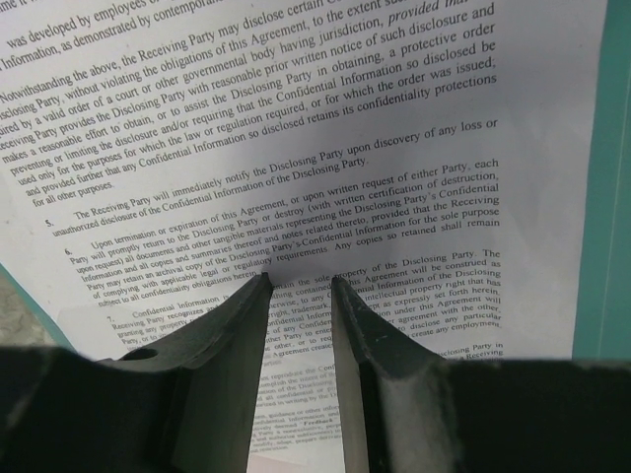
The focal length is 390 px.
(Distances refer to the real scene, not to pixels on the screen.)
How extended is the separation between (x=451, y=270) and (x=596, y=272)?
2.15 inches

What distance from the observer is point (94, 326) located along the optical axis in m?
0.170

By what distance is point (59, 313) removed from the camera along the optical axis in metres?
0.168

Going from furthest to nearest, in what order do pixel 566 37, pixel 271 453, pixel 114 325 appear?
pixel 271 453 → pixel 114 325 → pixel 566 37

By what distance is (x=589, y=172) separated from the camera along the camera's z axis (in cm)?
12.6

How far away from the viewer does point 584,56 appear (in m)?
0.110

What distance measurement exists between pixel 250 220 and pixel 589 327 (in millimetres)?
143

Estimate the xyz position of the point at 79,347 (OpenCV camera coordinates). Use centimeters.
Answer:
(-10.9, 5.0, 17.7)

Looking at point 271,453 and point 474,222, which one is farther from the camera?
point 271,453

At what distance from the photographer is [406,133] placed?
0.123 metres

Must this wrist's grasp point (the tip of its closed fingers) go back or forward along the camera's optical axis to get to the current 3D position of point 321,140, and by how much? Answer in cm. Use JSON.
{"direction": "back", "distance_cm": 2.4}

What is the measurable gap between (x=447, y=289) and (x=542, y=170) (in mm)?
54

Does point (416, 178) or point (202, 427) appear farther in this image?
point (416, 178)

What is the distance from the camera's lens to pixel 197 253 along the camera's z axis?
149 millimetres

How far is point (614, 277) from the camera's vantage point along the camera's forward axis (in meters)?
0.145

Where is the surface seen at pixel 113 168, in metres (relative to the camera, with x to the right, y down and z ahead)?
(-0.070, -0.025, 0.134)

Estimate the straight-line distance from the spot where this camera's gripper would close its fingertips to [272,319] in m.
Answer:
0.024

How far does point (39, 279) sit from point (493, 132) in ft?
0.599

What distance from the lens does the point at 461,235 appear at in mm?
140

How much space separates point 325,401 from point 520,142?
140mm

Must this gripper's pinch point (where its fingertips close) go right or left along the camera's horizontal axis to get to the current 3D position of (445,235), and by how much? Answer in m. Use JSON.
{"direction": "right", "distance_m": 0.053}

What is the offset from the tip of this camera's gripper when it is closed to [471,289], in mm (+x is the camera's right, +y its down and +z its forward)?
(68, 2, 1)

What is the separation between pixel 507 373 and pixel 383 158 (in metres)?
0.102

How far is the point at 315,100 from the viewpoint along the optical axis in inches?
4.72

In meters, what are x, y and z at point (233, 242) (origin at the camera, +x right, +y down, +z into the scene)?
(-0.031, 0.001, 0.146)

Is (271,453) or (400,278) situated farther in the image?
(271,453)

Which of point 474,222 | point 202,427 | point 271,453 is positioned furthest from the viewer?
point 271,453
